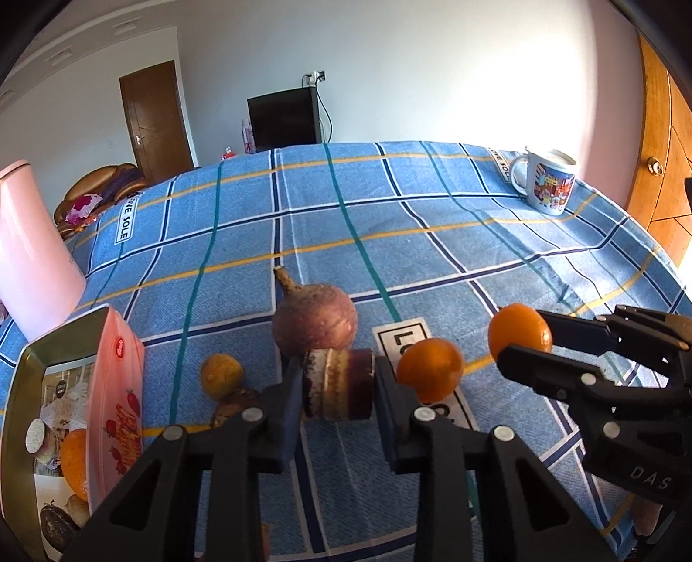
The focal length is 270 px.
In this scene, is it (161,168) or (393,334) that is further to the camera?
(161,168)

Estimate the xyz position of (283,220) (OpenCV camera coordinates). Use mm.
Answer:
(-72, -71, 298)

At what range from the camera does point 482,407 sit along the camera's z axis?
0.127 meters

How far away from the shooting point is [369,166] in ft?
1.153

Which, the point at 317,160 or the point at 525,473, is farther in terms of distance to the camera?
the point at 317,160

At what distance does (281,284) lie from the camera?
142 millimetres

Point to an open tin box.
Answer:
[28,383]

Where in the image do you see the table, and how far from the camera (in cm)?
[433, 226], 28.1 cm

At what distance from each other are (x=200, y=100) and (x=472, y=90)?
3.342 meters

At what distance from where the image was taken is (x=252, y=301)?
19.9cm

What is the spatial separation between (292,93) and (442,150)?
1.408m

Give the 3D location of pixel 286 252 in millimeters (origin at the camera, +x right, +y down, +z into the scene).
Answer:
(-57, -28, 251)

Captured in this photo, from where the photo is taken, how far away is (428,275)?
0.714 feet

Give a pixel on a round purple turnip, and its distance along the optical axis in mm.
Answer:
(315, 319), 133 mm

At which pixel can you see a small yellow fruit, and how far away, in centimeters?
[222, 375], 12.7 centimeters

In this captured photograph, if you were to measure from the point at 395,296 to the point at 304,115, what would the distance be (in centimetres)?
157.5

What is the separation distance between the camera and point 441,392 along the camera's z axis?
0.119 meters

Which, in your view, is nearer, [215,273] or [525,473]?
[525,473]

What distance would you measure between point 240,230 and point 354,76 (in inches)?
56.20

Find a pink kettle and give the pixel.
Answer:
(28, 256)

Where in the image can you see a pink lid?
(117,404)

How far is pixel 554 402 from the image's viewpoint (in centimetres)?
11.9

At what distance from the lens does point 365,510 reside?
88mm
